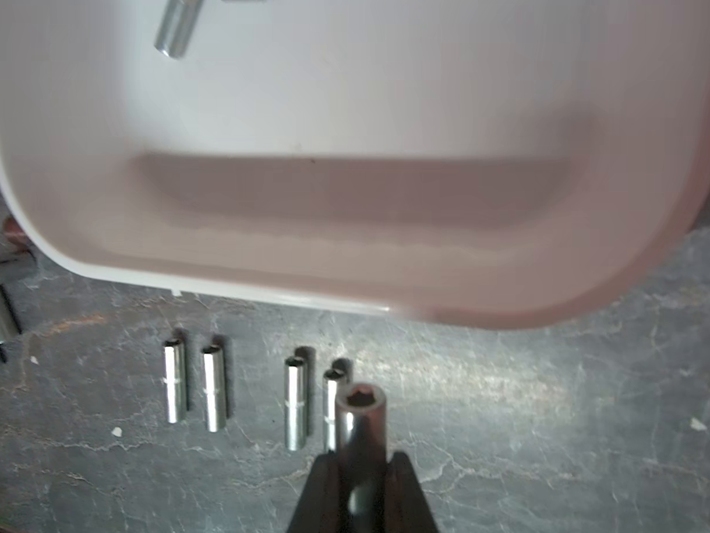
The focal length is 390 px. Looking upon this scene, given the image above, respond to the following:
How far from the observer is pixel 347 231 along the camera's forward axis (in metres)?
0.184

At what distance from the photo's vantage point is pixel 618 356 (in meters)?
0.165

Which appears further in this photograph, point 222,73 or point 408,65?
point 222,73

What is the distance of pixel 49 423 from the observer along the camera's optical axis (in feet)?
0.967

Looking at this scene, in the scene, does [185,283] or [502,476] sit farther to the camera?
[502,476]

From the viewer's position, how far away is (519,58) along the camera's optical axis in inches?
5.92

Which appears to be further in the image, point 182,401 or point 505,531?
point 182,401

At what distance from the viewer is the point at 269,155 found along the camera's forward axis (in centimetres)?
19.1

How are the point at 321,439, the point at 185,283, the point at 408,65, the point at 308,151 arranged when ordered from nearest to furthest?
the point at 185,283 → the point at 408,65 → the point at 308,151 → the point at 321,439

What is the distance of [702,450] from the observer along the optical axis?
163 millimetres

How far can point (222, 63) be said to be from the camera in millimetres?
188

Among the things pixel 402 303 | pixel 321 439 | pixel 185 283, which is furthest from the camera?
pixel 321 439

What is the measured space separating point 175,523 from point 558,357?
0.268 meters

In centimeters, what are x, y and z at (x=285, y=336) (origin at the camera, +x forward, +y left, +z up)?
(21.4, 3.8, -3.5)

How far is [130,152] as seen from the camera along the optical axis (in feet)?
0.684

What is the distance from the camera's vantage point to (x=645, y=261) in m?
0.098

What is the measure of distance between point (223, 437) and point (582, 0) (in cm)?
27.0

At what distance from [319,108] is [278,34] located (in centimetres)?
3.6

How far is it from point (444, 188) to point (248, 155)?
9.6cm

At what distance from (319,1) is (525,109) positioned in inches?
3.84

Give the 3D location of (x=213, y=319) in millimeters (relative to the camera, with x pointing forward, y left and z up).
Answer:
(227, 81, -28)

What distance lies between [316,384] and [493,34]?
0.175 metres

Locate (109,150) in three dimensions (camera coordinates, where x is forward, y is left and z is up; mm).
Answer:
(199, 124, 55)
